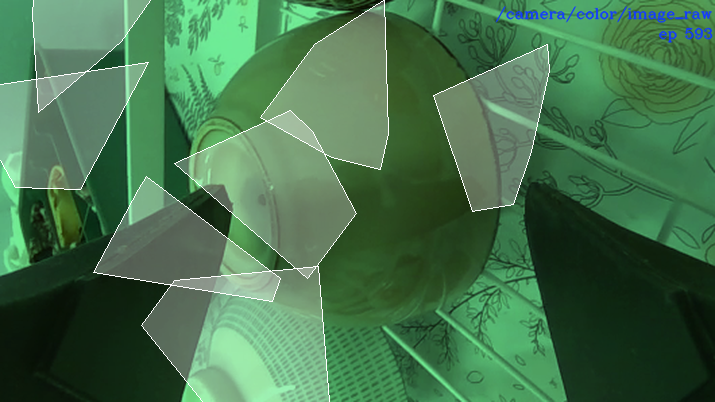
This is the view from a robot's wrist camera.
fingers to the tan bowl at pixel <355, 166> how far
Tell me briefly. My estimate: 0.5 inches.
